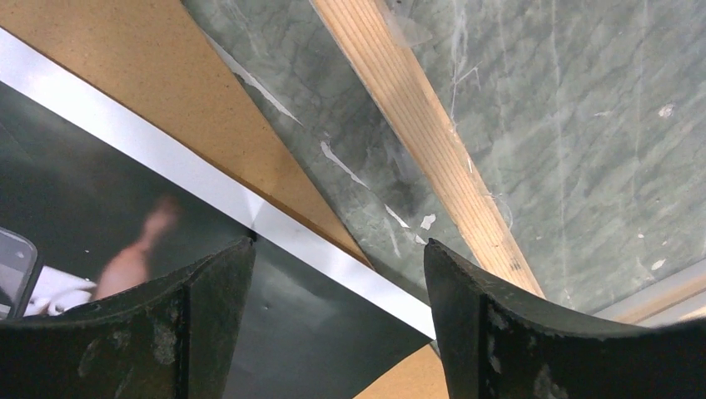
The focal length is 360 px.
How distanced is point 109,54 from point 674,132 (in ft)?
0.750

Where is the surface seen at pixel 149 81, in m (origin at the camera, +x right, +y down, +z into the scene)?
(-0.069, -0.041, 0.122)

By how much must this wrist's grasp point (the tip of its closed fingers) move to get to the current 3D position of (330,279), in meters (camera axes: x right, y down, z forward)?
(-0.004, 0.020, 0.024)

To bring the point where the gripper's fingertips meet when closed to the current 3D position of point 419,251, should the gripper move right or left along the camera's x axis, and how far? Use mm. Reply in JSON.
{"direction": "right", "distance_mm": 39}

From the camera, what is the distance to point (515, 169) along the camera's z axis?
158mm

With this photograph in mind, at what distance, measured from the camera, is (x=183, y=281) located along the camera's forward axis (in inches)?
3.69

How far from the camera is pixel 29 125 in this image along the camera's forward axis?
4.90 inches

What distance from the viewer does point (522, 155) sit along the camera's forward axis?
156 millimetres

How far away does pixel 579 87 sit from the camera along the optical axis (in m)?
0.143

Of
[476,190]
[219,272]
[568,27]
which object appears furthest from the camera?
[476,190]

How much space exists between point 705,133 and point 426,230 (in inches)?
5.22

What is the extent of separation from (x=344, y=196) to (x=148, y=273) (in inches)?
3.72

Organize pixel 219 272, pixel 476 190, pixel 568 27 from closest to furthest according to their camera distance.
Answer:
pixel 219 272 < pixel 568 27 < pixel 476 190

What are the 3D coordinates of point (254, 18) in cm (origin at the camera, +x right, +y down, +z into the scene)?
(-3.2, -6.1, 11.8)

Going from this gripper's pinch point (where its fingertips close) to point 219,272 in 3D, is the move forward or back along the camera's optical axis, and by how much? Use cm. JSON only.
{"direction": "back", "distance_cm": 3.9}

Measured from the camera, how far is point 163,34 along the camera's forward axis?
11.6 cm

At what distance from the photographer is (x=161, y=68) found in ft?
0.395

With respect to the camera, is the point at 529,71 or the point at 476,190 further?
the point at 476,190

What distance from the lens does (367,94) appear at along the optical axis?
135 millimetres

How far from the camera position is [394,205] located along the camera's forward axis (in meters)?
0.160

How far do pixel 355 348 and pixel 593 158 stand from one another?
152 mm

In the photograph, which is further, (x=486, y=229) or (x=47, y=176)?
(x=486, y=229)

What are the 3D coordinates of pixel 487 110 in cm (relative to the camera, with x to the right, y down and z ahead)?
(5.4, -3.7, 14.3)

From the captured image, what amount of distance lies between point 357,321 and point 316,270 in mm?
41

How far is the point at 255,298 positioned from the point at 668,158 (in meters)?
0.206

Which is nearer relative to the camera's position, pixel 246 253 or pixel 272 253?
pixel 246 253

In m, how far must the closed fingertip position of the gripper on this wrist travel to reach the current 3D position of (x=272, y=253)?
0.033
